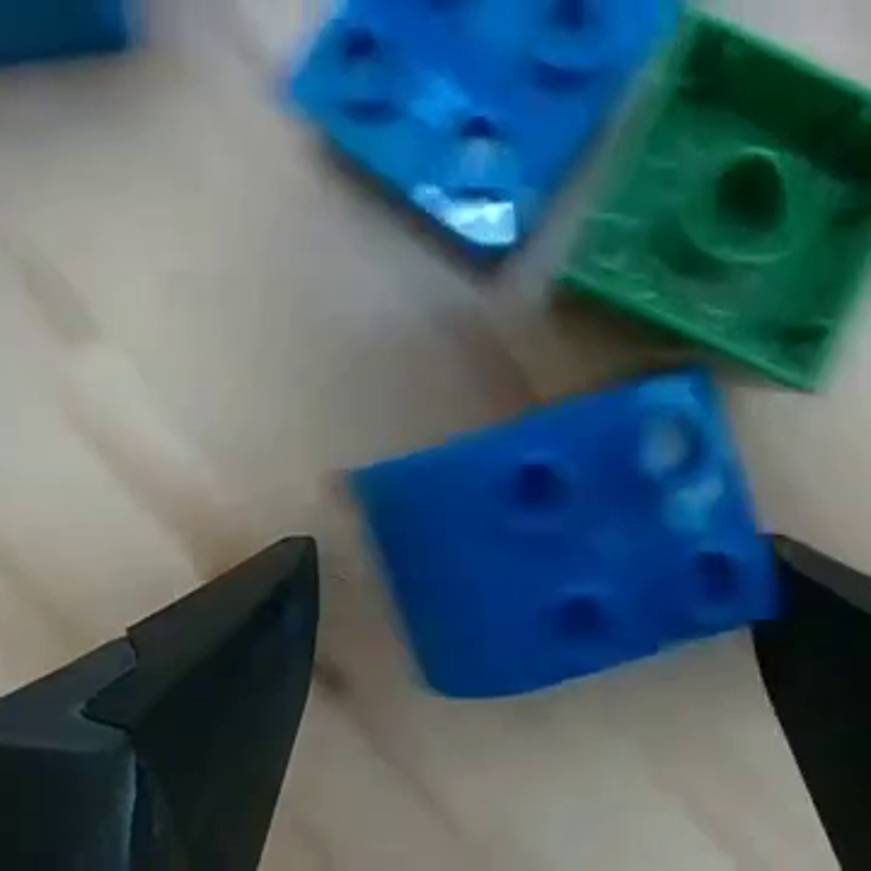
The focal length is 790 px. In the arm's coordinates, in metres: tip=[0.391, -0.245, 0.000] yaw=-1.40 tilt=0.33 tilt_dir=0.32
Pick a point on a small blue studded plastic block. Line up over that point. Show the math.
Small blue studded plastic block: at (572, 562)
Going straight down, the gripper lands at: (532, 571)
Error right in the image: about 0.004 m
Error up in the image: about 0.005 m
Image right, in the arm's axes = (cos(yaw), sin(yaw)) = (cos(-1.40), sin(-1.40)) = (0.170, -0.985)
Image up, in the arm's axes = (-sin(yaw), cos(yaw)) = (0.985, 0.170)
Move = error right * image right + error up * image up = 0.004 * (0.170, -0.985) + 0.005 * (0.985, 0.170) = (0.006, -0.003) m
Target = tip + move = (0.391, -0.245) + (0.006, -0.003) = (0.397, -0.248) m
Length of the move = sqrt(0.006^2 + (-0.003)^2) = 0.007 m
Lined up before moving (within 0.02 m)? 0.007 < 0.02, so yes
